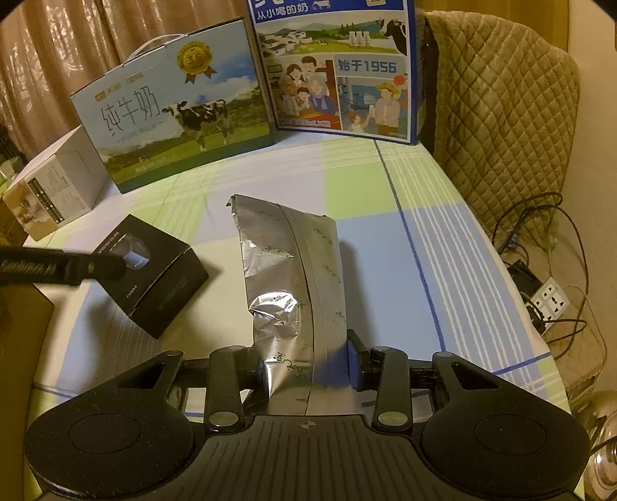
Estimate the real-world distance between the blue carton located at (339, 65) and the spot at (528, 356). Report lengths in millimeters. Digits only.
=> 381
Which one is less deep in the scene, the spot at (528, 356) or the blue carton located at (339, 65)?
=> spot at (528, 356)
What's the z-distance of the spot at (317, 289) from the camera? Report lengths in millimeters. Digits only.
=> 128
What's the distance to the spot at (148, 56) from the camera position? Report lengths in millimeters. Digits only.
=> 257
